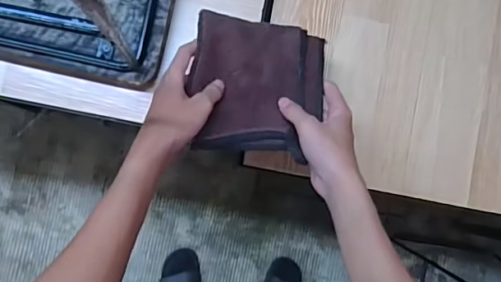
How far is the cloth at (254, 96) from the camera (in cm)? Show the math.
Opposite edges: (186, 78), (323, 103)
Real size ≈ 16.0 cm
Apparent size = √((323 − 186)² + (103 − 78)²) = 139 px
Focal length ≈ 470 px
Distance from the camera = focal length × real size ÷ apparent size = 470 × 16.0 ÷ 139 = 54.1 cm
